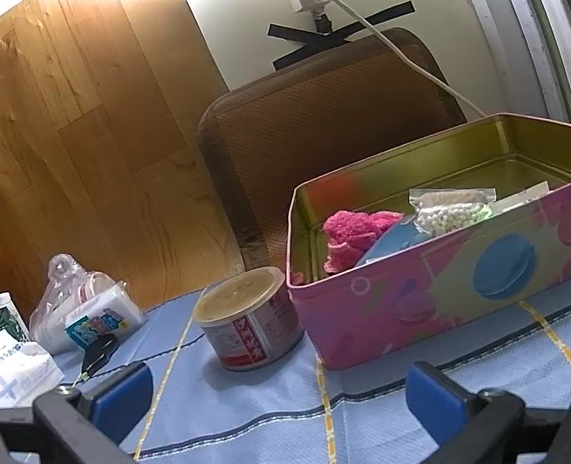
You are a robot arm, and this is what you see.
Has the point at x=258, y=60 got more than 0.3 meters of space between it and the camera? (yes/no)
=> yes
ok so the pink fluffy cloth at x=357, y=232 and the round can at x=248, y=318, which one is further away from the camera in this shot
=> pink fluffy cloth
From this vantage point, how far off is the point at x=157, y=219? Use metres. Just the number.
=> 0.631
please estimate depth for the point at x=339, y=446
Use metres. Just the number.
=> 0.224
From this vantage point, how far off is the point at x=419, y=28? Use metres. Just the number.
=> 0.574
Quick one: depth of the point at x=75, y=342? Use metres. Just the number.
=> 0.538
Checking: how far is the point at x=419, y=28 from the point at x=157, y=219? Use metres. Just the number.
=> 0.477
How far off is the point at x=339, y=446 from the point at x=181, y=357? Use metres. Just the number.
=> 0.224
